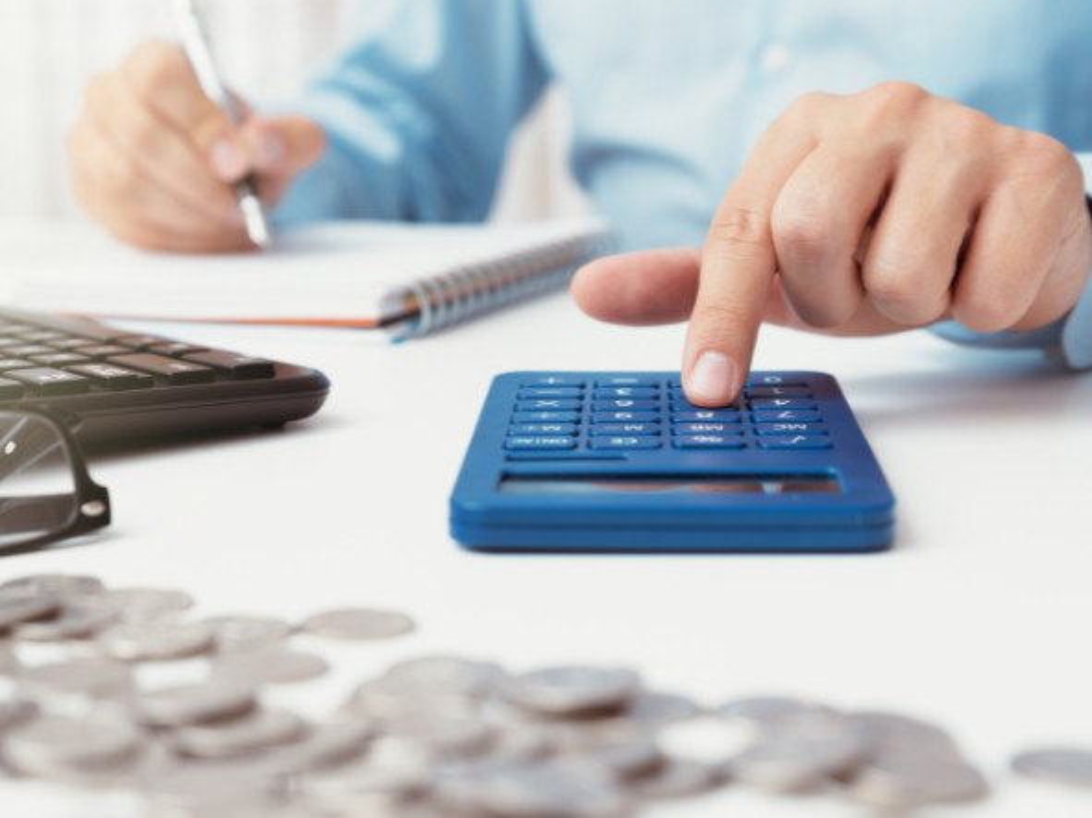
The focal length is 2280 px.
The calculator display lies at roughly 0.452m from the camera.
Taking depth into account, the calculator display at 669,486 and the white pen at 206,69 are 0.451m apart.
distance from the silver coin at 67,745 to the spiral notebook at 331,274 is roughly 0.377m
Measured point to point, the keyboard key at 167,368 and the blue calculator at 667,468 are 0.133m apart.
The distance between the camera and the keyboard key at 167,368 comes out to 0.527m.
Looking through the camera, the silver coin at 67,745 is about 0.346m away.
From the lens, the blue calculator is about 0.454m away.
